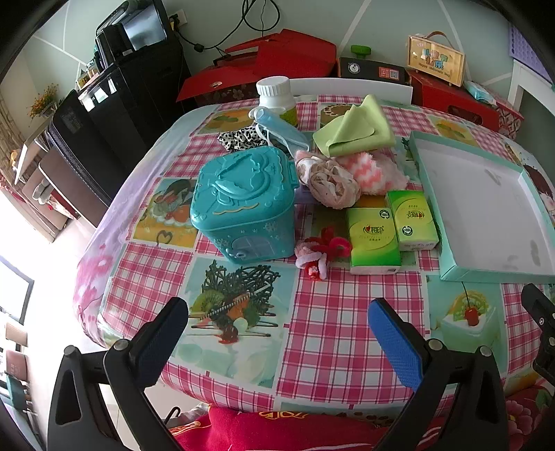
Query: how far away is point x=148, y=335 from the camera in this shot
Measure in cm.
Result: Looks like 6.8 centimeters.
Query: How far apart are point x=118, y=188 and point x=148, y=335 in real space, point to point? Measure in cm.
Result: Roughly 71.6 centimeters.
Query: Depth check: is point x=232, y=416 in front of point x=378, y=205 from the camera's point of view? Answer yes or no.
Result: yes
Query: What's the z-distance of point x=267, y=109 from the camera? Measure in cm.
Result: Close to 26.1 centimeters.
